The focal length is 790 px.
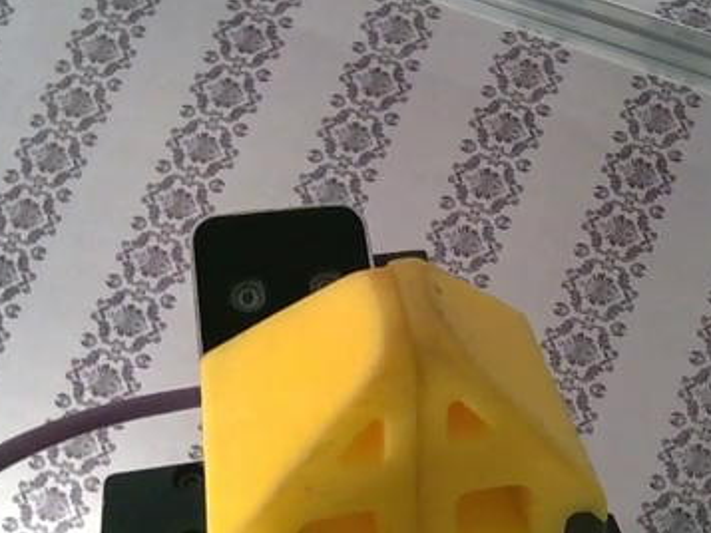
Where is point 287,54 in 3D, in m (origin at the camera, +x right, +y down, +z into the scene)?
(-0.066, -0.210, 0.791)

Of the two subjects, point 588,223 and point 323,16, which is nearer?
point 588,223

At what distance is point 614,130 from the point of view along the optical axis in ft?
2.448

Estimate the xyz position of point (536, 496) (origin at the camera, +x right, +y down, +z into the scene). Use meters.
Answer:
(0.023, 0.029, 0.097)

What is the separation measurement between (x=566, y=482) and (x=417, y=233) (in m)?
0.652

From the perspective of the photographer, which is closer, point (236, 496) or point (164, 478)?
point (236, 496)

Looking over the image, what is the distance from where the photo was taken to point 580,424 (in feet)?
2.293

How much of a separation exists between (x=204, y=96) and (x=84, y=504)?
15.85 inches

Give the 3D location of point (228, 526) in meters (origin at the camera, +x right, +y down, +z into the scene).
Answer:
(-0.015, 0.031, 0.093)

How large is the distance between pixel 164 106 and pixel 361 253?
646mm

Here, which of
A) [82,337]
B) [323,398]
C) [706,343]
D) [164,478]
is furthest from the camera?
[82,337]

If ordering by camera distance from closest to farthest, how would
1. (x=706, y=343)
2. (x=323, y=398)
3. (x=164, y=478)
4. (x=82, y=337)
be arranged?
(x=323, y=398), (x=164, y=478), (x=706, y=343), (x=82, y=337)

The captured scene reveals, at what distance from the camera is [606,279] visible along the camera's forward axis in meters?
0.721

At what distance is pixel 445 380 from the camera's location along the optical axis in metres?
0.088

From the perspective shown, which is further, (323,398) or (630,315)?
(630,315)

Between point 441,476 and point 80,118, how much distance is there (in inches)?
30.58

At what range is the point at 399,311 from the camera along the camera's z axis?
89 mm

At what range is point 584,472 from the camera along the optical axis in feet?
0.320

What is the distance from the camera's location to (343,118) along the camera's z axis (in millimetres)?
774

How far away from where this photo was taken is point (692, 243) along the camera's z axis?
0.719 metres

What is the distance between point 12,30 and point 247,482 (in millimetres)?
841

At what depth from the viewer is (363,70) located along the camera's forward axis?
0.781 metres

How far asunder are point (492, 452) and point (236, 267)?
4.15 inches
